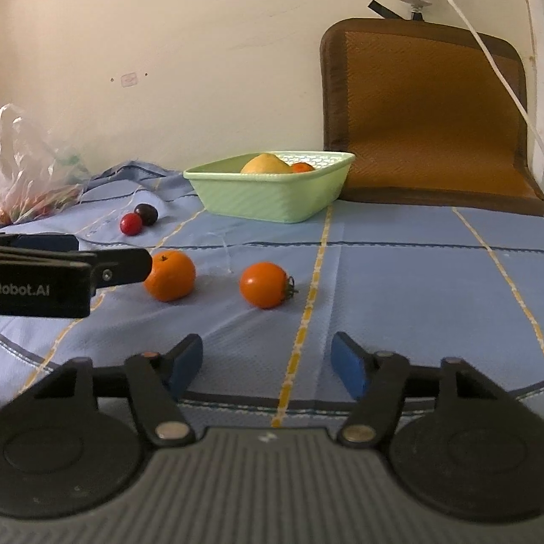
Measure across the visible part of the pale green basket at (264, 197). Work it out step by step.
Real size ≈ 17.0 cm
Edges: (193, 187), (342, 187)
Apparent size = 342 - 193 = 149 px
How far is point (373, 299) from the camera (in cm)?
19.6
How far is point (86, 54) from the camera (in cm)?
44.2
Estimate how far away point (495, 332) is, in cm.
15.2
